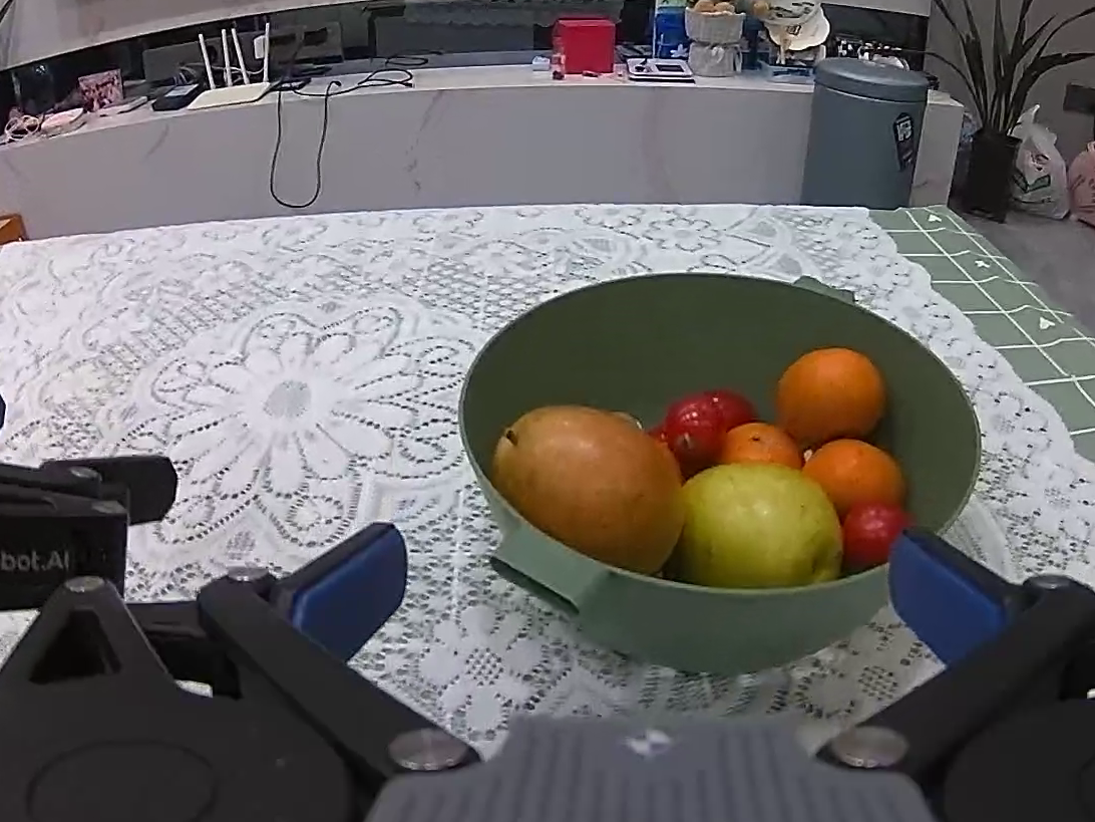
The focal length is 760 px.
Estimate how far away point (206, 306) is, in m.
0.49
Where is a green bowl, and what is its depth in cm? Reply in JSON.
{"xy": [646, 339], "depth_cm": 36.5}
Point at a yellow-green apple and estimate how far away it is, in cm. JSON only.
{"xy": [758, 527], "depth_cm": 25.5}
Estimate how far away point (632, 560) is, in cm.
24.4
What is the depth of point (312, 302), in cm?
49.8
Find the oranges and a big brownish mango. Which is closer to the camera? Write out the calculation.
Oranges: at (830, 396), depth ~ 31.4 cm
Big brownish mango: at (588, 487), depth ~ 23.9 cm
Comparison: 23.9 < 31.4
Answer: big brownish mango
